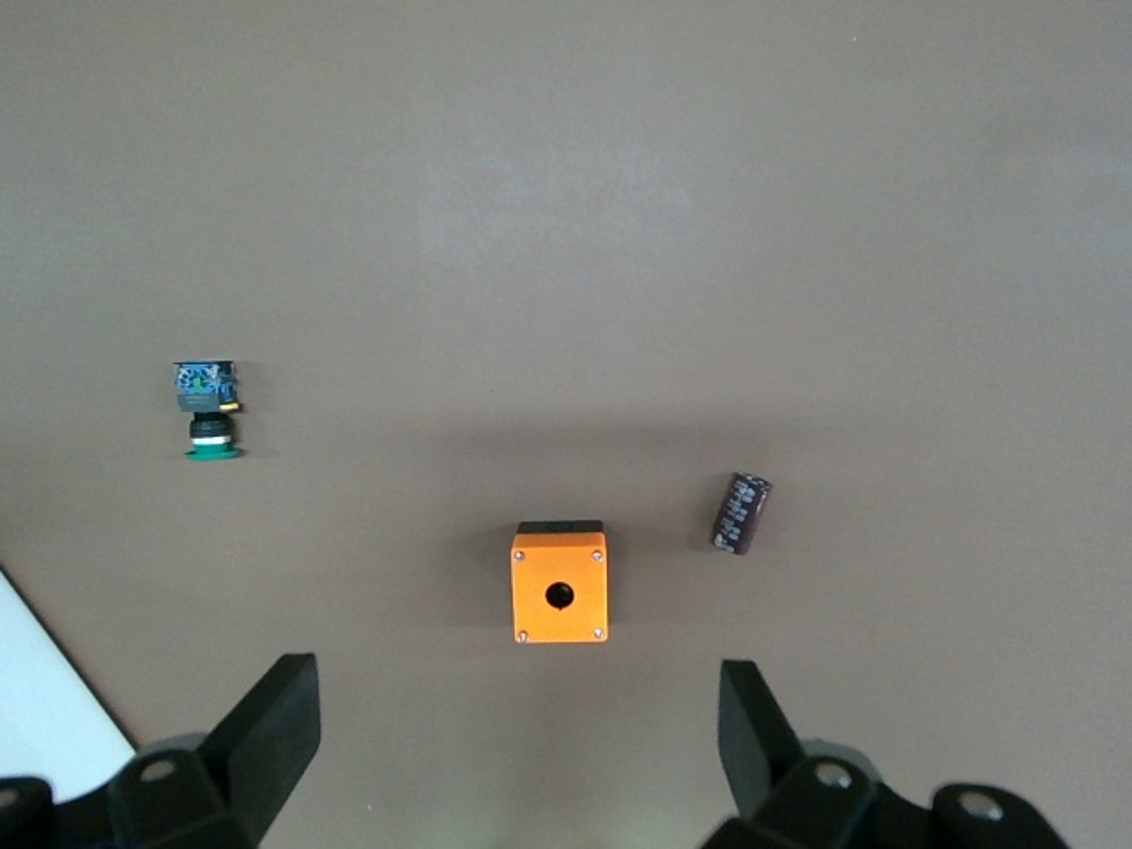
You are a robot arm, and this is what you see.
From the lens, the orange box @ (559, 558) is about 51.6 cm away.
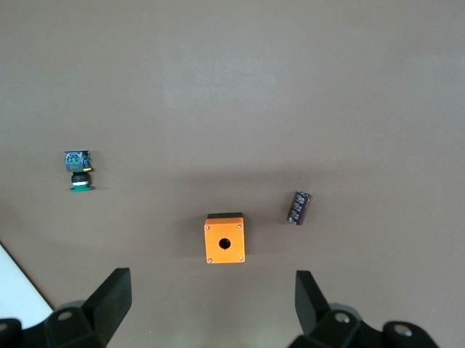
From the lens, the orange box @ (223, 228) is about 51.4 cm away.
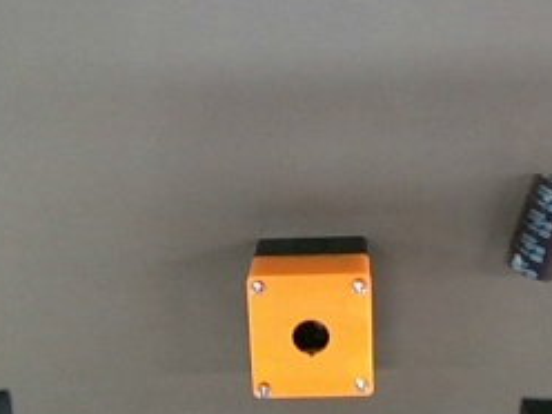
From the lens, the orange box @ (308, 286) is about 49.9 cm away.
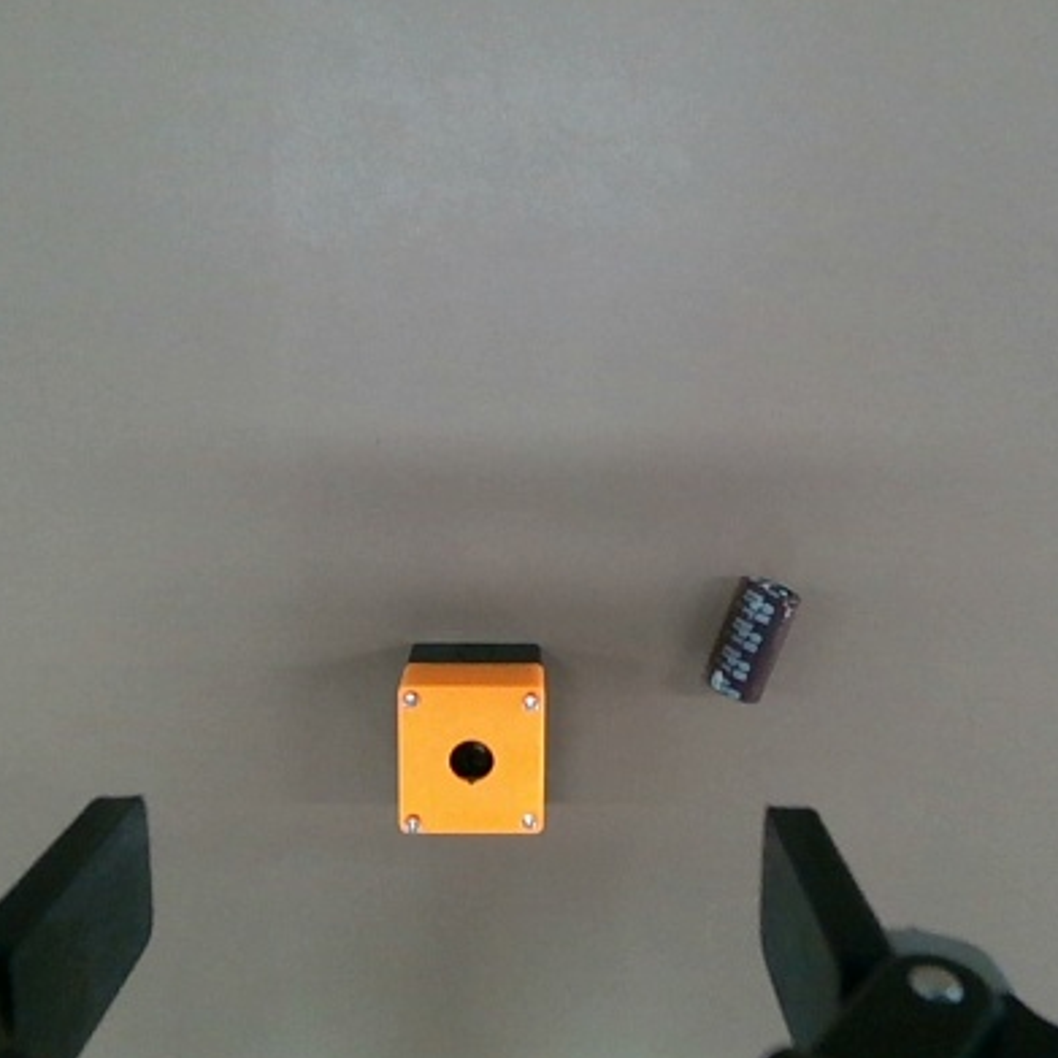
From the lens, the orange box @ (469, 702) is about 51.2 cm away.
